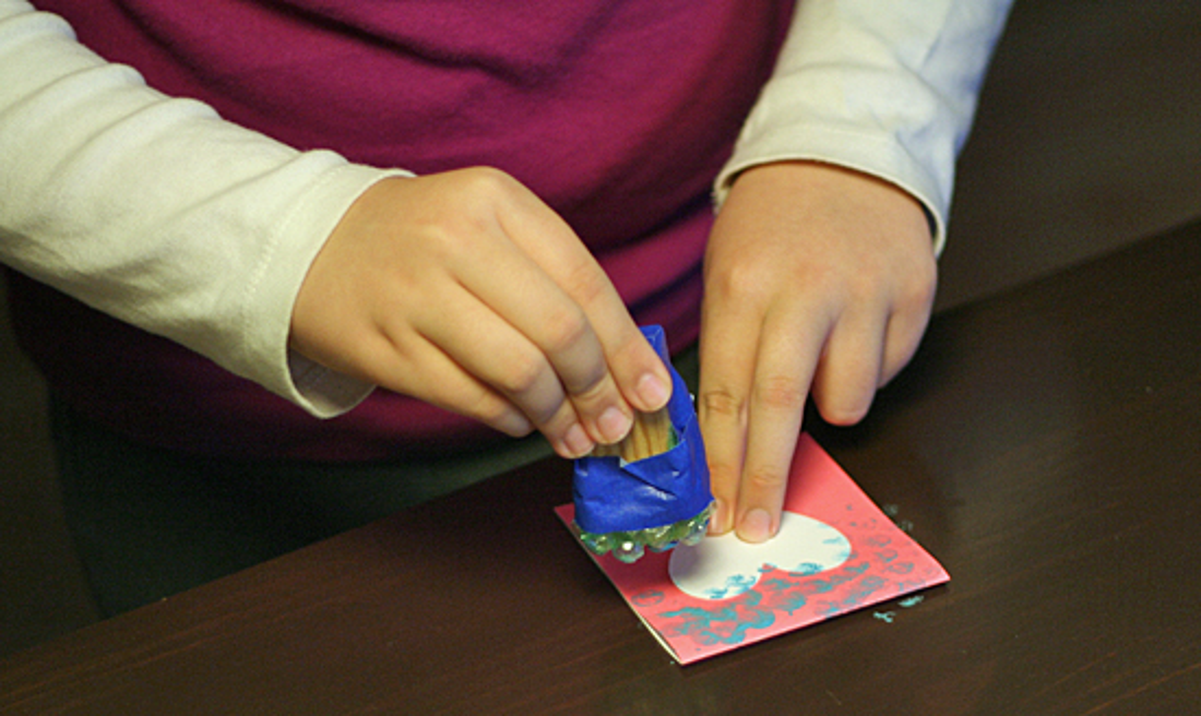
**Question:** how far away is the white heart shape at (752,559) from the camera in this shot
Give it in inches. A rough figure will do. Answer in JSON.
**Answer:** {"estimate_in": 21}

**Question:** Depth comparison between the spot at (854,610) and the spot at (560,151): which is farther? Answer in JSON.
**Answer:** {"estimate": "spot at (560,151)"}

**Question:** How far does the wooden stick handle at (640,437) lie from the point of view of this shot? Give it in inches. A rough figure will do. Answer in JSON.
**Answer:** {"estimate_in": 20}

